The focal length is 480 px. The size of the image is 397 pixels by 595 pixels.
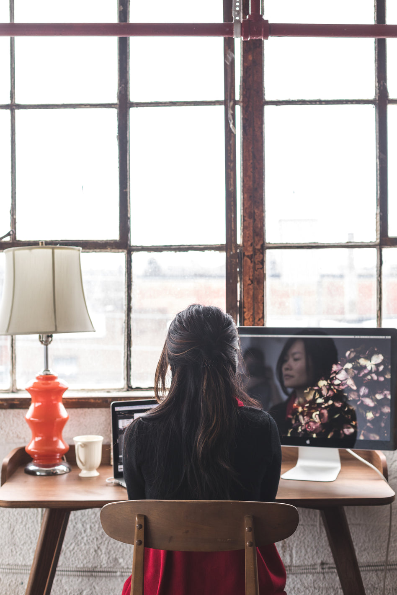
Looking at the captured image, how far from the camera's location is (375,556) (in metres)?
1.92

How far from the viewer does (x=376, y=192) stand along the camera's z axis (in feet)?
6.77

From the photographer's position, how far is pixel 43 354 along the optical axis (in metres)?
2.03

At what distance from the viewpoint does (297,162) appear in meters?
2.05

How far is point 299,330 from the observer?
1.61 metres

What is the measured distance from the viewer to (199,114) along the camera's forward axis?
206cm

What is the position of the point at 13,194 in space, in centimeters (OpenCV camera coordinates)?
(-78, -44, 204)

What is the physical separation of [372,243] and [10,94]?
166 cm

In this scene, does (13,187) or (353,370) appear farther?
(13,187)

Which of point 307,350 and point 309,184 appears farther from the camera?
point 309,184

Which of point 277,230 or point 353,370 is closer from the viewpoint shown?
point 353,370

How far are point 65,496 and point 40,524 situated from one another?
0.63 meters

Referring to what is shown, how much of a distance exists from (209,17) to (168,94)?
37 cm

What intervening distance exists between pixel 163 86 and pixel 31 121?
1.91 feet

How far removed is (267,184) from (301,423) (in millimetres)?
1009

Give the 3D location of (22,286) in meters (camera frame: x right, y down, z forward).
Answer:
(-0.57, -0.04, 1.56)

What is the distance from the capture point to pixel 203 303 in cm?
203

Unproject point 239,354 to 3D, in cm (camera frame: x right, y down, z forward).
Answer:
(11, 16, 133)

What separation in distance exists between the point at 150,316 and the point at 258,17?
1226mm

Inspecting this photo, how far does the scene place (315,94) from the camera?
207 cm

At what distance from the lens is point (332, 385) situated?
5.19 ft
